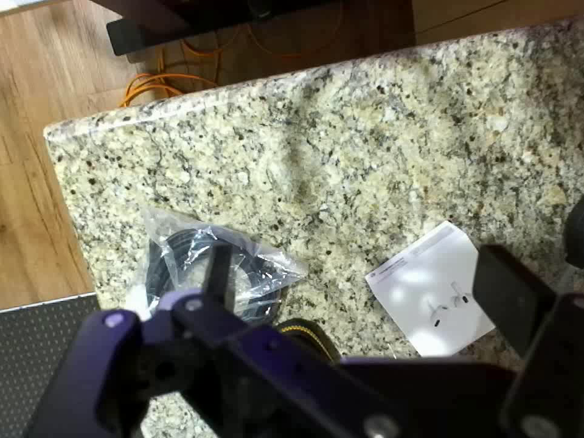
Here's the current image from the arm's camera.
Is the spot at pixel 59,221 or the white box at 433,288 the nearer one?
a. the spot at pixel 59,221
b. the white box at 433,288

b

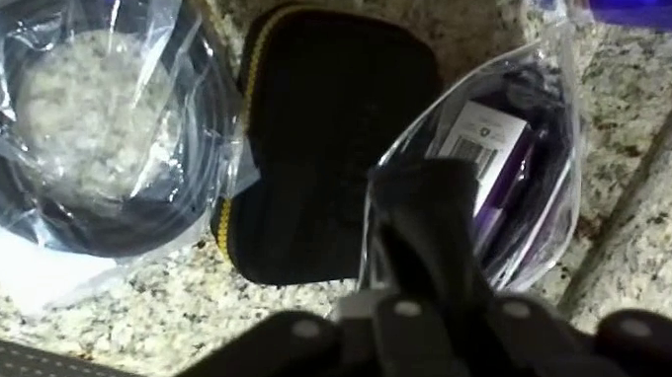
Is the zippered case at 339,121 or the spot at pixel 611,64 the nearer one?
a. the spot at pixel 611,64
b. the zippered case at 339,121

b

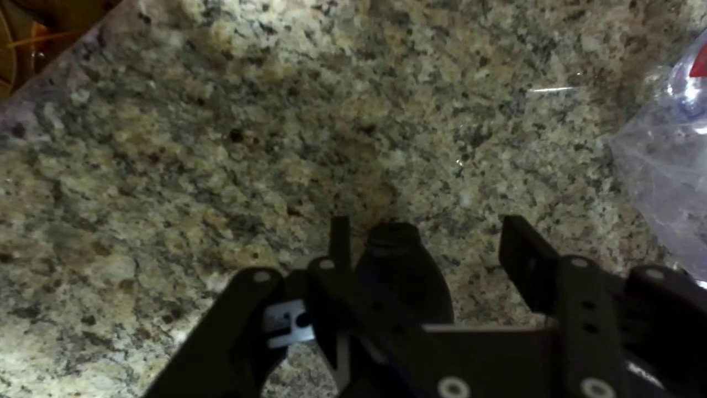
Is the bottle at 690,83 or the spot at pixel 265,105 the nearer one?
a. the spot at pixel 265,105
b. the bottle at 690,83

a

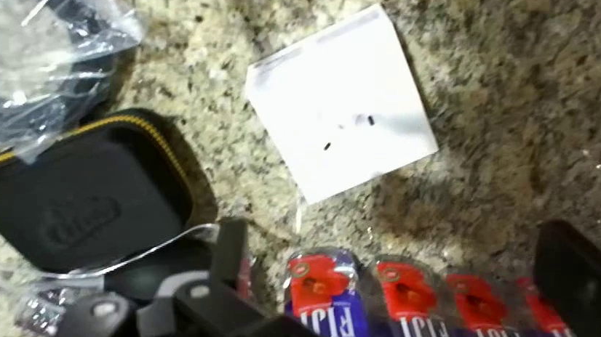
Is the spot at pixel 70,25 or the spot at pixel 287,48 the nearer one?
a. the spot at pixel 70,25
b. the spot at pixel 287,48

a

